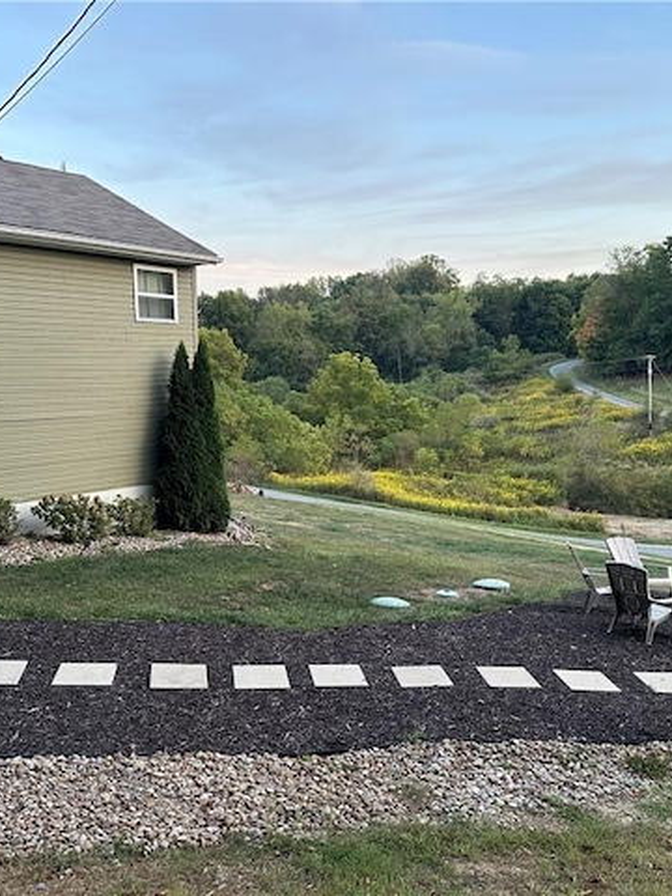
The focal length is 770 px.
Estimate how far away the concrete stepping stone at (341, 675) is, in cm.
484.0
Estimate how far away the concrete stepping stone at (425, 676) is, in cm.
489.5
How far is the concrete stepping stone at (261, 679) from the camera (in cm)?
472.9
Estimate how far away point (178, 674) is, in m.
4.676
